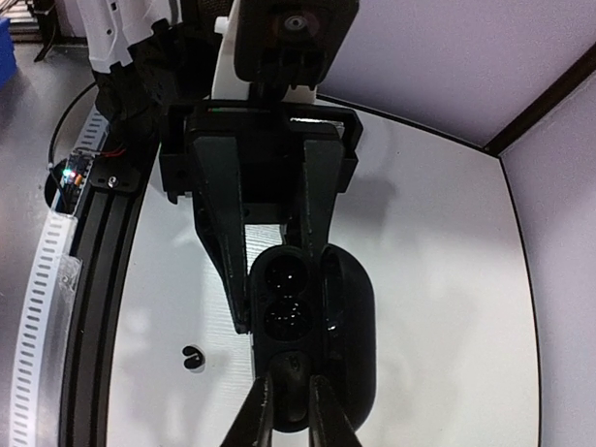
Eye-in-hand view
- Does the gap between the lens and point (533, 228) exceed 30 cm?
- Yes
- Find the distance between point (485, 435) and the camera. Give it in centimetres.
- 40.0 cm
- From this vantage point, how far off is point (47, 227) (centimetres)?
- 34.6 cm
